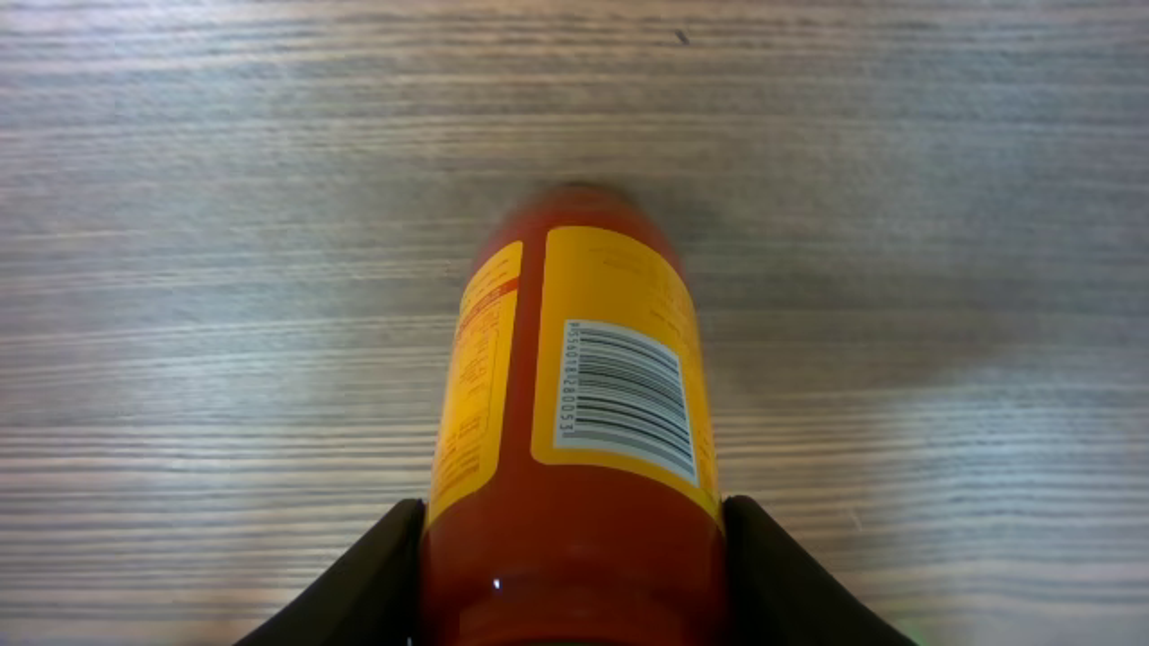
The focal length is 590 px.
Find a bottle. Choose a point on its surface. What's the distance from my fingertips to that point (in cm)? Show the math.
Where the fingertips would meet: at (571, 530), depth: about 9.5 cm
Bottle: at (571, 557), depth: about 6.9 cm
Ahead = object depth - fingertip depth = 6.9 - 9.5 = -2.6 cm
Right of the fingertips: about 0.0 cm
Down from the fingertips: about -0.6 cm
Straight-line distance = sqrt(ahead^2 + right^2 + down^2) = sqrt((-2.6)^2 + 0.0^2 + (-0.6)^2) = 2.7 cm
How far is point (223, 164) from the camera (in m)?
0.171
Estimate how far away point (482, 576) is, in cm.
7.0
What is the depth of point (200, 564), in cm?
25.3
